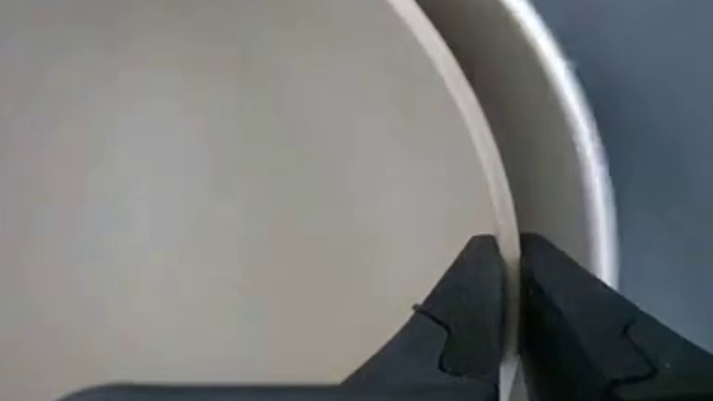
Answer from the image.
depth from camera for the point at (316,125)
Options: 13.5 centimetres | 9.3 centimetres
13.5 centimetres
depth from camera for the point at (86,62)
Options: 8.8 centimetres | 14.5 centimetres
14.5 centimetres
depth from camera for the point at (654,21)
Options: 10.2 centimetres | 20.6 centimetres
20.6 centimetres
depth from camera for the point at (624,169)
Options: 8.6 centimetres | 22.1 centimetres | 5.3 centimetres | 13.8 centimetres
22.1 centimetres
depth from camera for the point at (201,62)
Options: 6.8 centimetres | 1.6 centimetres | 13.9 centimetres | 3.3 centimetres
13.9 centimetres
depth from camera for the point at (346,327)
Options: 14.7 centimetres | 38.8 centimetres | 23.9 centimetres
14.7 centimetres
